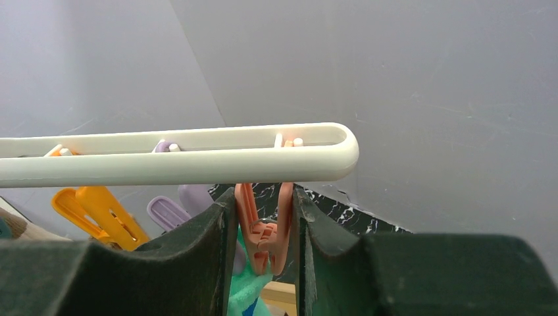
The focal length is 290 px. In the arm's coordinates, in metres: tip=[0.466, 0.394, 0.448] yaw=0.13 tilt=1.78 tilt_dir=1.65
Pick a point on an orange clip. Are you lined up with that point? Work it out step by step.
Orange clip: pixel (264, 235)
Going straight down, the gripper lands at: (264, 194)
Offset right in the image ≈ -0.003 m
Offset up in the image ≈ -0.017 m
Image right, in the arm's axes = (cos(yaw), sin(yaw)) = (cos(0.13), sin(0.13)) = (0.992, 0.130)
Image up, in the arm's axes = (-sin(yaw), cos(yaw)) = (-0.130, 0.992)
Move = offset right * image right + offset up * image up = -0.003 * (0.992, 0.130) + (-0.017) * (-0.130, 0.992) = (-0.001, -0.017) m
New position = tip + move = (0.466, 0.394) + (-0.001, -0.017) = (0.465, 0.377) m
Length of the move = sqrt((-0.001)^2 + (-0.017)^2) = 0.017 m
Lined up (within 0.02 m)? 0.017 < 0.02, so yes
